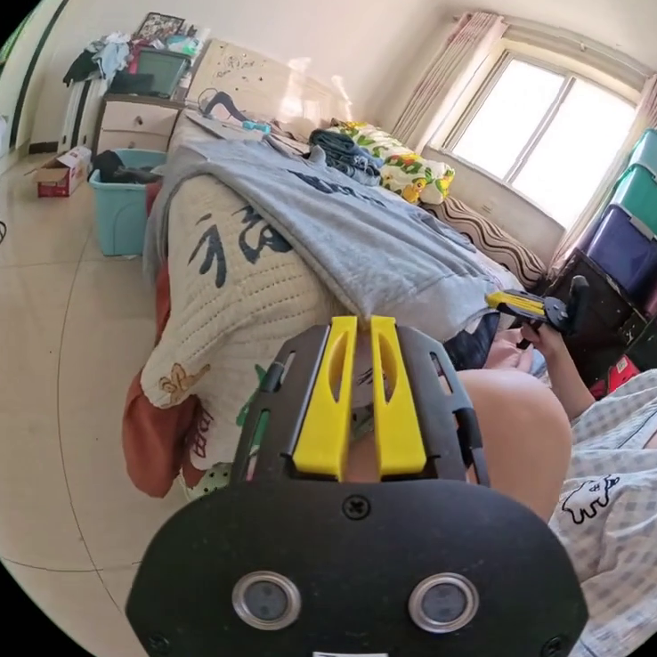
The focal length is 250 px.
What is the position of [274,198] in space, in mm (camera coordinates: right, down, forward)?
(-71, -159, 283)

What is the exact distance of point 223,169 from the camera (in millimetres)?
317

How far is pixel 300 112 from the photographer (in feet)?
6.60

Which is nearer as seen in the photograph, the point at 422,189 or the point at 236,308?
the point at 236,308

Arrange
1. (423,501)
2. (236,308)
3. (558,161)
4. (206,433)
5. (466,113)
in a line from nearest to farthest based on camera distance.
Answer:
(423,501), (236,308), (206,433), (558,161), (466,113)

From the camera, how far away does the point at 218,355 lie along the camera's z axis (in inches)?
9.64

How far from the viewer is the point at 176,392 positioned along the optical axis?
0.763 ft

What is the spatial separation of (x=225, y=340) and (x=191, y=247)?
11.6 centimetres

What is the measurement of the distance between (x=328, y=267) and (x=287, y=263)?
0.04 meters

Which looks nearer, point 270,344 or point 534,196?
point 270,344

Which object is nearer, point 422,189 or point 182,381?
point 182,381

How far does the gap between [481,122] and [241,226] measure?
124.74 inches

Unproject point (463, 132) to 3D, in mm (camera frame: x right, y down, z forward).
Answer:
(1438, -2181, 1968)

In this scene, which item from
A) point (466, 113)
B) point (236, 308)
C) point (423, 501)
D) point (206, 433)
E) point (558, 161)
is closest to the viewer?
point (423, 501)

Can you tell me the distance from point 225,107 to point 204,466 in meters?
2.11

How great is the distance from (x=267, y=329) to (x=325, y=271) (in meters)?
0.07

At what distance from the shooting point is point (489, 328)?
0.41m

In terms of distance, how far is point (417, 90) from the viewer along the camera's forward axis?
1907mm

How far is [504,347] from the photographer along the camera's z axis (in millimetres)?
871

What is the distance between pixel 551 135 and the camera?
1.32 metres

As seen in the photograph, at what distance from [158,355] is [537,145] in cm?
311.2

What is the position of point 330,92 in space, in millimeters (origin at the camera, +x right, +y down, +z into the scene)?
(-70, -2546, 1973)

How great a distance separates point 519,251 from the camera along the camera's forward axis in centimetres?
146.9
